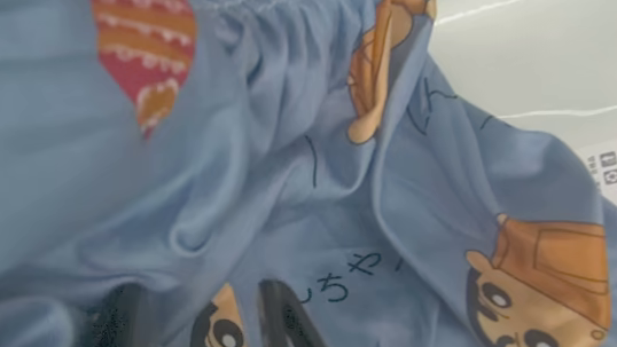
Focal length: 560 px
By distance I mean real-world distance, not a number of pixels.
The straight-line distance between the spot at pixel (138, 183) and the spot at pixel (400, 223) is 10 cm.
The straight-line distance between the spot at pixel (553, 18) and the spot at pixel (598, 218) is 7 cm.
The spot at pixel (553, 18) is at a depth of 20 cm.
